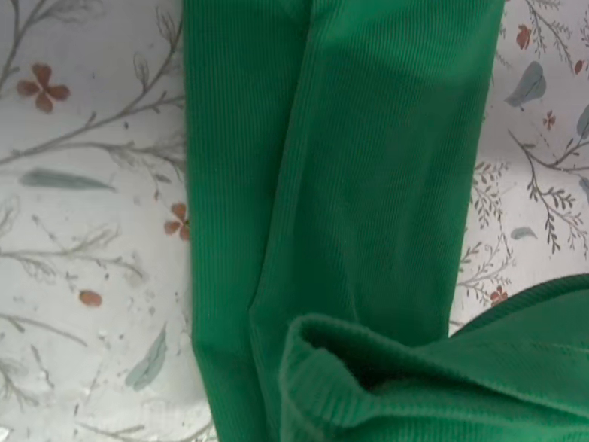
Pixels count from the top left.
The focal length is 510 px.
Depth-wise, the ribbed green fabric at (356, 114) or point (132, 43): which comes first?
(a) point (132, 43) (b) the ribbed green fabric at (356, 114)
a
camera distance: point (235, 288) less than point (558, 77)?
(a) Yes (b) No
a
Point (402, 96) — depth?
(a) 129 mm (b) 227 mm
b
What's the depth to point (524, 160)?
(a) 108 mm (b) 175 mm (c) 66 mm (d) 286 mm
d
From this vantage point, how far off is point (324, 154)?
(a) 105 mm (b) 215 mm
b
